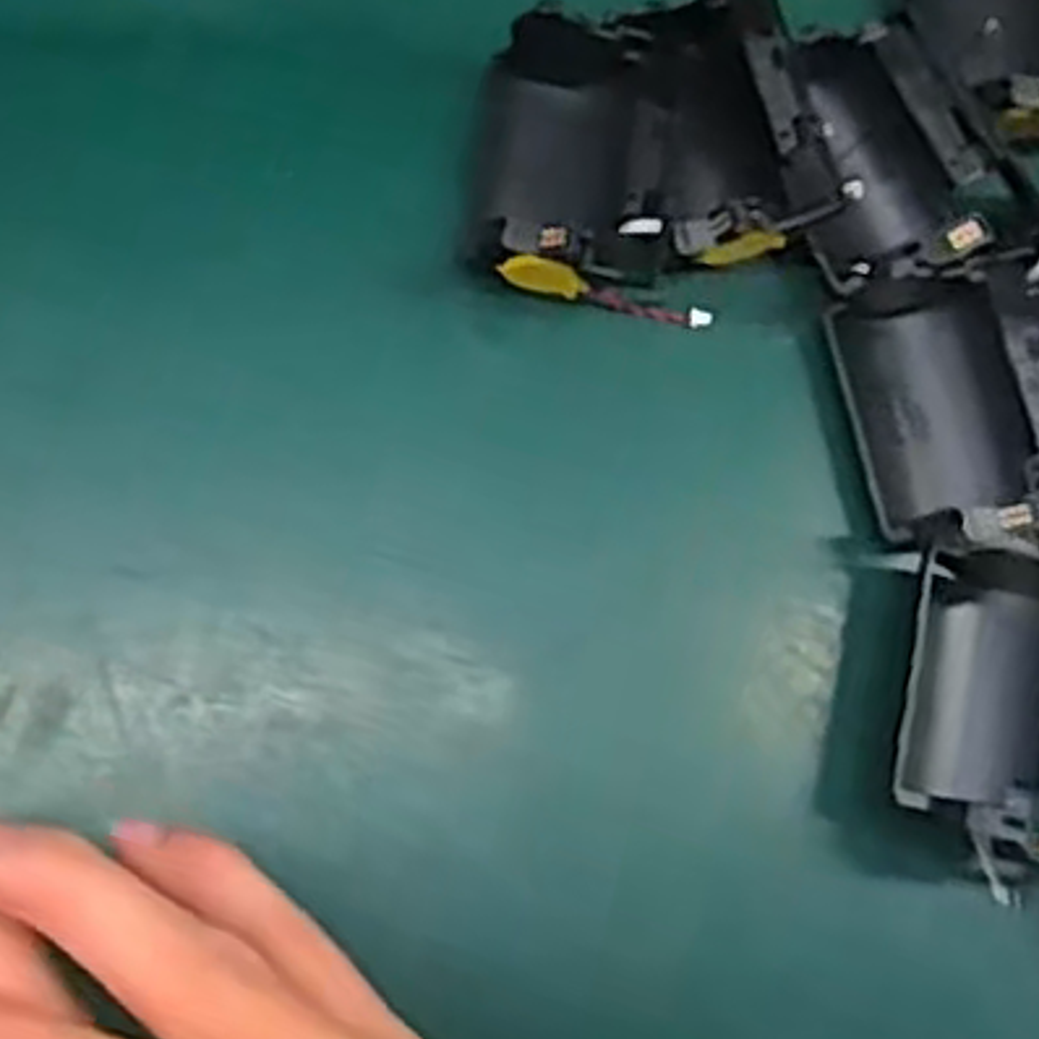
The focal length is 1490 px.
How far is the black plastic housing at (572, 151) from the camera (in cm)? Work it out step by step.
Edge pixels: (548, 4), (571, 300)
Physical size ≈ 8.0 cm
Size in pixels = √((571 - 548)² + (300 - 4)²) = 297 px
Distance from the camera = focal length × physical size / size in pixels = 1490 × 8.0 / 297 = 40.1 cm
